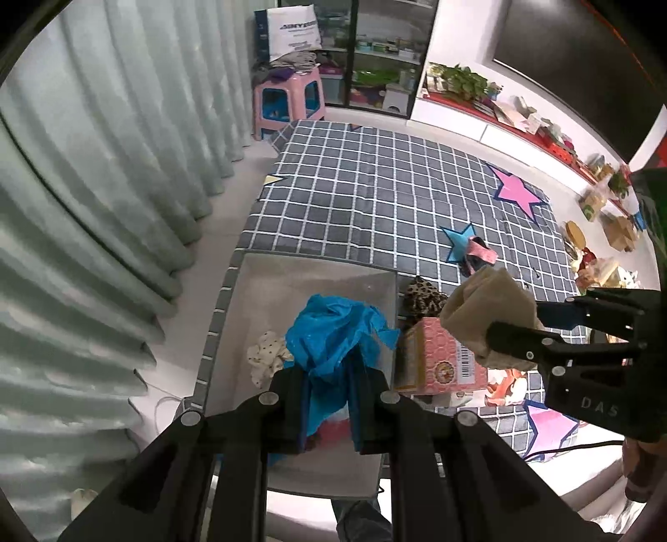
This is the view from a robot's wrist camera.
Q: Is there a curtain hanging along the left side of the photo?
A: Yes, a long pale grey-green curtain hangs there.
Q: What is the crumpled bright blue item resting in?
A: It is resting in the shallow grey box.
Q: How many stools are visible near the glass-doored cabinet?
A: There is one stool.
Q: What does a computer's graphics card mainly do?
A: It mainly produces the images that are shown on the screen.
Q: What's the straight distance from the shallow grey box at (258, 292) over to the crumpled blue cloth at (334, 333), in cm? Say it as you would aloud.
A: Thirty-one centimetres.
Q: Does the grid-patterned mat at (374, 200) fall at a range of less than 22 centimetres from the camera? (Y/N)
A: N.
